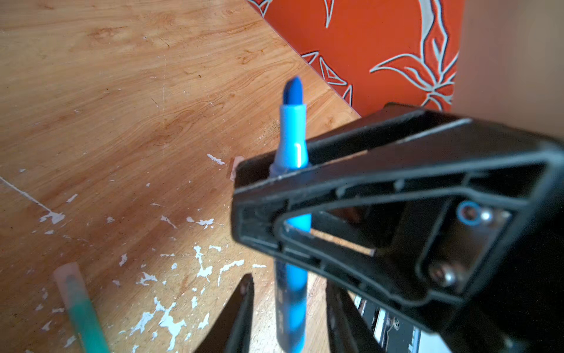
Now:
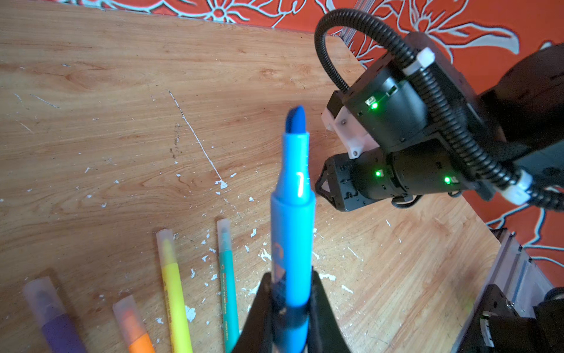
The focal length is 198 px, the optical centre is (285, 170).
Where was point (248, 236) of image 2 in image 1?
[115, 267]
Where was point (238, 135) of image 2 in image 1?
[67, 139]
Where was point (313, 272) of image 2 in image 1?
moved
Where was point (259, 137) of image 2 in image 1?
[106, 132]
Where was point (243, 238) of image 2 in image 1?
[108, 273]
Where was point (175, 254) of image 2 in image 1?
out of view
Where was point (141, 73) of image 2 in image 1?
out of view
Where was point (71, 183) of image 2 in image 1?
out of view
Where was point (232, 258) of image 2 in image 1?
[90, 308]
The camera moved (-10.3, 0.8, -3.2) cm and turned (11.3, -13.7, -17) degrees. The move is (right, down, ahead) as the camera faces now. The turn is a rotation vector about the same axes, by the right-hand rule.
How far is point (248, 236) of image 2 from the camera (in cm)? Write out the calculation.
In image 1: (115, 267)
Lens distortion: small, but non-square pixels can throw off triangulation
Estimated depth ~ 25.9 cm
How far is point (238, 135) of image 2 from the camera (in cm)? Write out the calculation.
In image 1: (67, 139)
Lens distortion: small
With the camera's turn undone = (67, 139) rotated by (-11.3, 13.7, 17) degrees = (164, 137)
Parallax in x = 164 - 238 = -74 px
Pixels from centre = 164 - 285 = -121 px
Depth = (focal length * move right - pixels from centre * move ahead) / parallax = (198 * (-10.3) - (-121) * (-3.2)) / (-74) = (-2039.4 - 387.2) / (-74) = -2426.6 / (-74) = 32.8 cm
